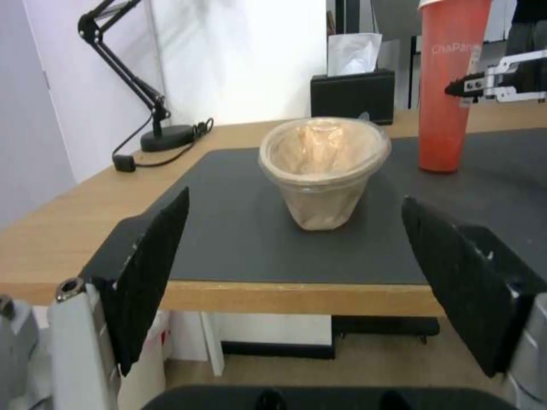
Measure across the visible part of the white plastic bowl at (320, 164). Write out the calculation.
True span ≈ 13.8 cm
Edge pixels: (269, 133), (363, 191)
Span in pixels = √((363 − 269)² + (191 − 133)²) = 110 px
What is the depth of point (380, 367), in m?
1.11
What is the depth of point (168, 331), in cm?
121.3
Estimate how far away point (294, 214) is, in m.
0.32
